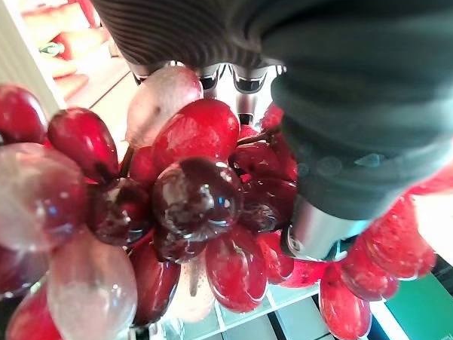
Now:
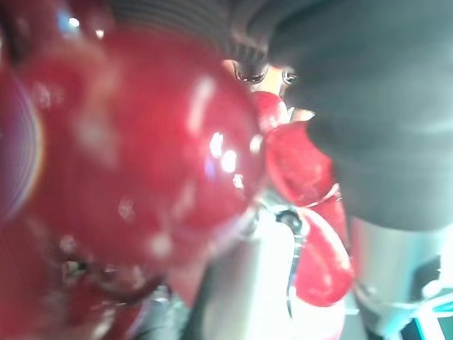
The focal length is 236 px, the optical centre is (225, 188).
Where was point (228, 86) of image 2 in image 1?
moved
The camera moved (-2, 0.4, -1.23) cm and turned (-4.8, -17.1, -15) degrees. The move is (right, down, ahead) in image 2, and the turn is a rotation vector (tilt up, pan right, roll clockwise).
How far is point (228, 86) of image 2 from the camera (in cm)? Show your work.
In image 1: it moved, so can't triangulate
Depth ≈ 7.1 cm
